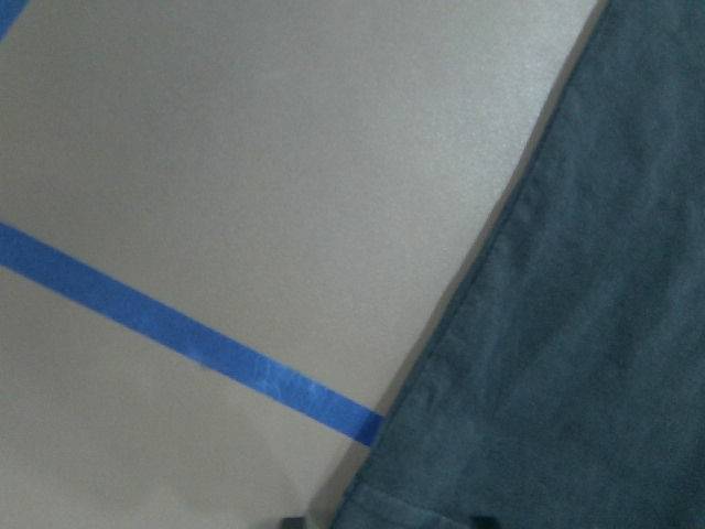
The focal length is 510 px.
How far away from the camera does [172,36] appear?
0.469 feet

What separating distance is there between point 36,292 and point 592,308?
0.558 ft

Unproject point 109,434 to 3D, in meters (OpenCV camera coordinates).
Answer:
(-0.066, 0.045, 0.138)

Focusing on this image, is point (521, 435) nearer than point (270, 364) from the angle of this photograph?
No

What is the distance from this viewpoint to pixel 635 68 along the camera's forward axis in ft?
0.597

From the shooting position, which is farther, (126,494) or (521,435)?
(521,435)

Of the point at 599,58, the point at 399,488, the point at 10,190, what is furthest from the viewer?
the point at 599,58

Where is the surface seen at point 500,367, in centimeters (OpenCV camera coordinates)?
(4.8, 3.3, 16.7)

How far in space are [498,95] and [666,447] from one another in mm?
140

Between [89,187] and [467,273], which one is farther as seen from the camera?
[467,273]

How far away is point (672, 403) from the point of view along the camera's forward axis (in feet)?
0.608

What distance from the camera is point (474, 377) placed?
164 millimetres

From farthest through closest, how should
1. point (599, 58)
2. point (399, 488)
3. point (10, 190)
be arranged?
point (599, 58) > point (399, 488) > point (10, 190)

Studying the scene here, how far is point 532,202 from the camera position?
0.170 metres

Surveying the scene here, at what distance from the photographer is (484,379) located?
0.542ft

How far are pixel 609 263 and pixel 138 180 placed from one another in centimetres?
15.5

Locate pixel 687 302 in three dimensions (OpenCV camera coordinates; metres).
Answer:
(0.122, 0.013, 0.187)

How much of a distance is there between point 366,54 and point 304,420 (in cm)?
11.3

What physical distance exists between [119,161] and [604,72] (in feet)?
0.529

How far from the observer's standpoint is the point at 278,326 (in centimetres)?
15.1

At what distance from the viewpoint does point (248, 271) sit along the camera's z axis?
14.9 cm

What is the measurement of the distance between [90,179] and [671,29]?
20.3 centimetres

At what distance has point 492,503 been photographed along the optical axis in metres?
0.167
